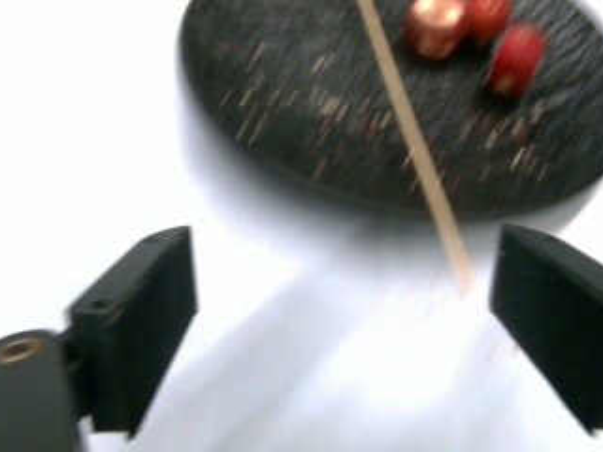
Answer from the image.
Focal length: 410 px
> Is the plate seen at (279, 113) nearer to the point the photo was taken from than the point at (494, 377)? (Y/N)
N
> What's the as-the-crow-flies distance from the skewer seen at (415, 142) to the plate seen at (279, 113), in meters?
I'd say 0.059 m.
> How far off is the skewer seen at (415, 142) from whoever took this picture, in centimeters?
Somewhere near 17.5 cm.
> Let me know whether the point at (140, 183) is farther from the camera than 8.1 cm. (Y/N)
Y
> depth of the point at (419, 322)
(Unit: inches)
The depth is 5.8 in.
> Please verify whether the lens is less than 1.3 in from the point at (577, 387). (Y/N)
N
